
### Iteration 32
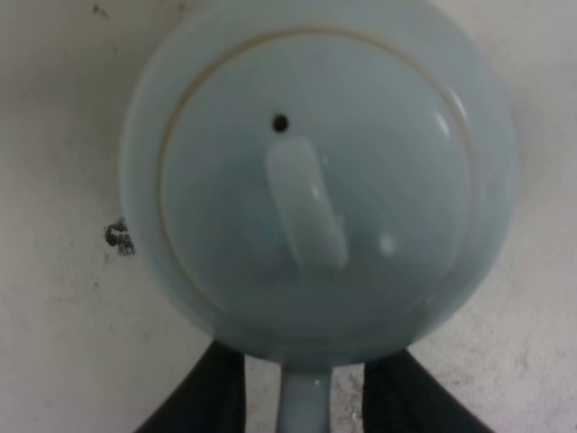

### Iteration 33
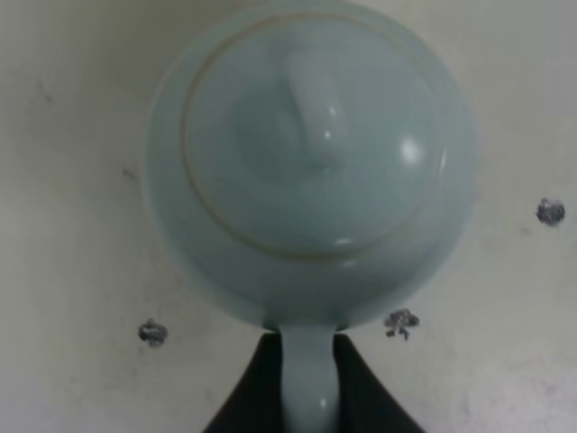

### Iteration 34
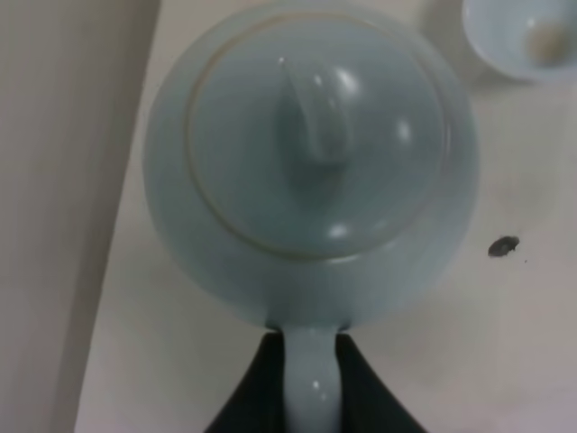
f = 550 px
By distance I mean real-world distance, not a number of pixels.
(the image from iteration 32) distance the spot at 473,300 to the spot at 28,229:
0.136 metres
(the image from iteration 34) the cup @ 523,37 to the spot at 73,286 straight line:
0.264 metres
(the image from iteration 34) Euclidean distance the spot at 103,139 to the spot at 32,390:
0.149 metres
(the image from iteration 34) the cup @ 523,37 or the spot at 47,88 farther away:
The spot at 47,88
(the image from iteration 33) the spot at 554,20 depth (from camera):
0.194 metres
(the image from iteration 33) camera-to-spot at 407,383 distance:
0.213 metres
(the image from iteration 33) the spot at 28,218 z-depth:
0.225 metres
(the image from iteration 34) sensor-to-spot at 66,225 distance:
0.314 metres
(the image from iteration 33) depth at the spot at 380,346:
0.214 metres
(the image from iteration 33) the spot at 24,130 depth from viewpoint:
0.223 metres
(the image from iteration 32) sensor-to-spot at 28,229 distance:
0.169 metres
